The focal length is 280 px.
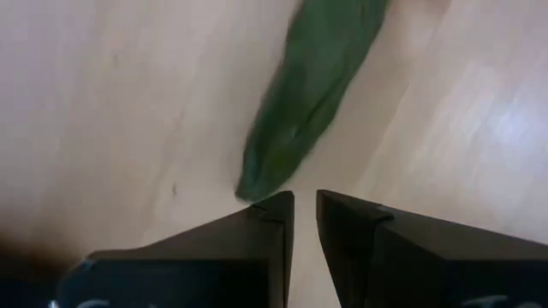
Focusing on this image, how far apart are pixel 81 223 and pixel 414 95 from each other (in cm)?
17.8

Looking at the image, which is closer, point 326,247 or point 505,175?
point 326,247

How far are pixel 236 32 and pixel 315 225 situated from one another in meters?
0.104

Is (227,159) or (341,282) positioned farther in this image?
(227,159)

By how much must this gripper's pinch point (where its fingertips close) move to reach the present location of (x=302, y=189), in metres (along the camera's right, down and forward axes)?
(0.004, -0.002, 0.035)

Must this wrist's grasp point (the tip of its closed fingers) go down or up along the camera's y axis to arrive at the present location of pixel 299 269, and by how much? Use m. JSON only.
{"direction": "down", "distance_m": 0.044}

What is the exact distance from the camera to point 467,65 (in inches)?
5.63

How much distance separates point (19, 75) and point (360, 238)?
14.7cm

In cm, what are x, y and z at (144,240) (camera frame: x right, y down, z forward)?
(-6.6, 4.2, 13.9)

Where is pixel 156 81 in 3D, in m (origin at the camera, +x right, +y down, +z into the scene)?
(-0.054, -0.034, 0.123)

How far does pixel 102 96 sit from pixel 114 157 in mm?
28

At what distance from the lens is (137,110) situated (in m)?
0.125

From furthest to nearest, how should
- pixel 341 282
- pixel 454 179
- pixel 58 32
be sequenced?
pixel 454 179
pixel 58 32
pixel 341 282

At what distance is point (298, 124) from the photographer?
131 millimetres

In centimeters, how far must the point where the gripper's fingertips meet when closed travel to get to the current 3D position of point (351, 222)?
3.7

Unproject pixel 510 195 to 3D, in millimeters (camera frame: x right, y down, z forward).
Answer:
(142, 23, 166)

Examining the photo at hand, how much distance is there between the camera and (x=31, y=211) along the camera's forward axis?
128 mm

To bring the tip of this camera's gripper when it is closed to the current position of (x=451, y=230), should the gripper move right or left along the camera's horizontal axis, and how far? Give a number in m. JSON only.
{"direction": "right", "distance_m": 0.026}

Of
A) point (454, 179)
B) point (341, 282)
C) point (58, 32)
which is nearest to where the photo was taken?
point (341, 282)

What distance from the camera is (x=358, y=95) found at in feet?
0.452

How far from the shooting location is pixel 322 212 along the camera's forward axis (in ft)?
0.299

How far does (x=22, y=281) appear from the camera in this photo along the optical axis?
5.01 inches

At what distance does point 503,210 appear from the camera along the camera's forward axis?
6.58 inches

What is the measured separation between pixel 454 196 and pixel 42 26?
21.8cm

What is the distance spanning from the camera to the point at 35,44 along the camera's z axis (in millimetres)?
114

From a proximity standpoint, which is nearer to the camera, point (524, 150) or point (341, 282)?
point (341, 282)

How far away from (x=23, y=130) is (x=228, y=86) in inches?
3.59
